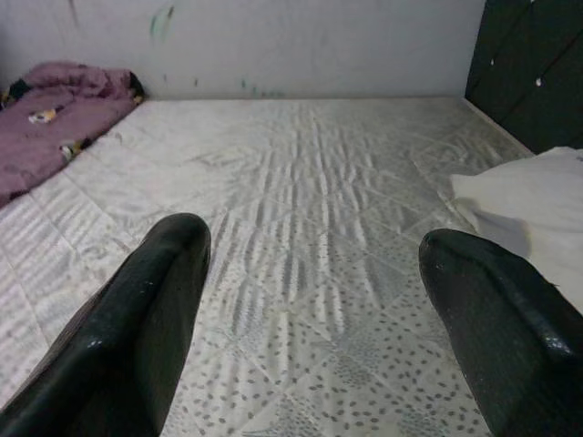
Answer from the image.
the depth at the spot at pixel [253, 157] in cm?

~101.6 cm

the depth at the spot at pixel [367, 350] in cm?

~50.3 cm

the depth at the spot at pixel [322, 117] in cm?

~126.2 cm

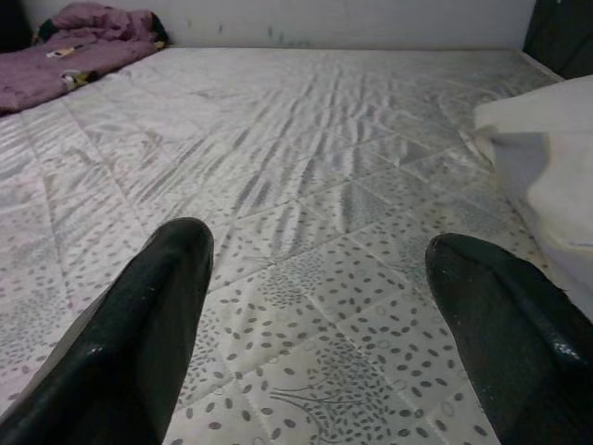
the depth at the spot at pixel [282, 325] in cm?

~34.5 cm

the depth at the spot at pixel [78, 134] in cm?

~74.5 cm

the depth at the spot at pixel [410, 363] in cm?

~31.1 cm

